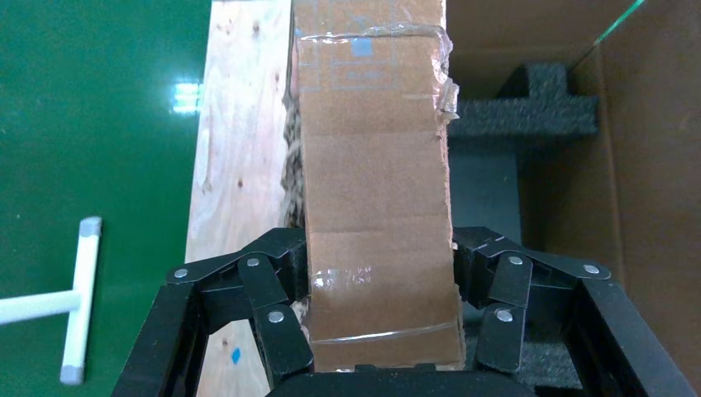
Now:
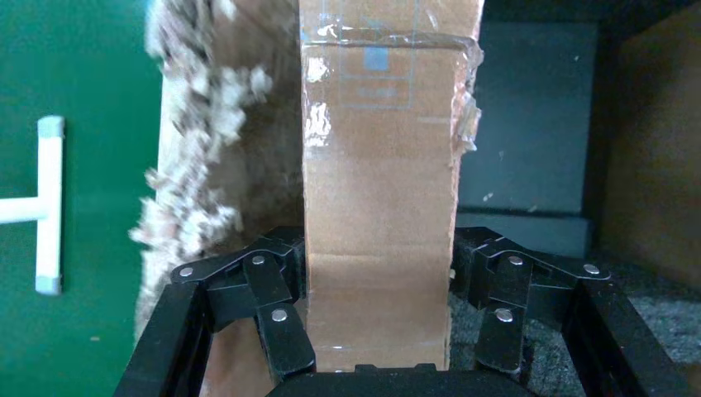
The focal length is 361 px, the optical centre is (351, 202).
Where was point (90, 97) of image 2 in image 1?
[166, 229]
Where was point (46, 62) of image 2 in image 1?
[138, 208]
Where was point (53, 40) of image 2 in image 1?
[144, 194]
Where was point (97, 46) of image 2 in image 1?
[174, 196]
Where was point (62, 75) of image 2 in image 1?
[148, 216]
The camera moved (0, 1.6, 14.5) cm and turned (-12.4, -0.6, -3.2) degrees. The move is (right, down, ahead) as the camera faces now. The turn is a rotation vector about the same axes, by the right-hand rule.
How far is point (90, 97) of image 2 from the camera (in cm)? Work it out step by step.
In image 1: (166, 229)
Lens distortion: small
Corrected for the turn = (166, 229) rotated by (12.4, 0.6, 3.2) degrees = (170, 140)
Parallax in x = 170 - 90 = 80 px
Pixels from centre = 170 - 351 = -181 px
Depth = (focal length * move right - pixels from centre * move ahead) / parallax = (361 * 0 - (-181) * 14.5) / 80 = (0 - (-2624.5)) / 80 = 2624.5 / 80 = 32.8 cm
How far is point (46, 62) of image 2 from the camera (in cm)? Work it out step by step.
In image 1: (138, 208)
Lens distortion: small
Corrected for the turn = (138, 208) rotated by (12.4, 0.6, 3.2) degrees = (140, 117)
Parallax in x = 140 - 46 = 94 px
Pixels from centre = 140 - 351 = -211 px
Depth = (focal length * move right - pixels from centre * move ahead) / parallax = (361 * 0 - (-211) * 14.5) / 94 = (0 - (-3059.5)) / 94 = 3059.5 / 94 = 32.5 cm
